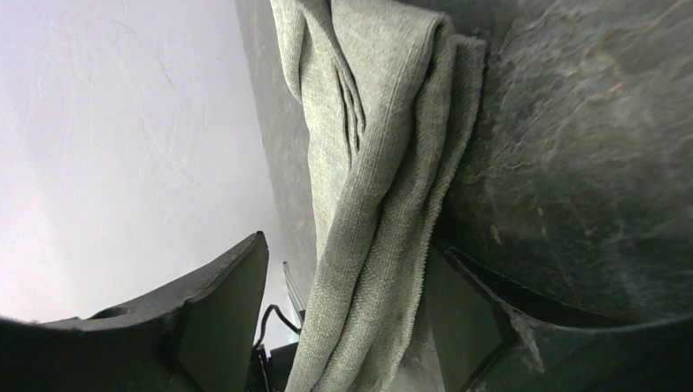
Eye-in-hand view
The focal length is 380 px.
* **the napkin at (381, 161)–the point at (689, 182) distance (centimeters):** 7.1
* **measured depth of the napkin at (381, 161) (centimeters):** 11.5
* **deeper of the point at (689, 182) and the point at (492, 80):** point at (492, 80)
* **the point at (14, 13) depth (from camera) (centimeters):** 62.5
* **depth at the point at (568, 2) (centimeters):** 7.6
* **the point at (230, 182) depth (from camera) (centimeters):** 76.1
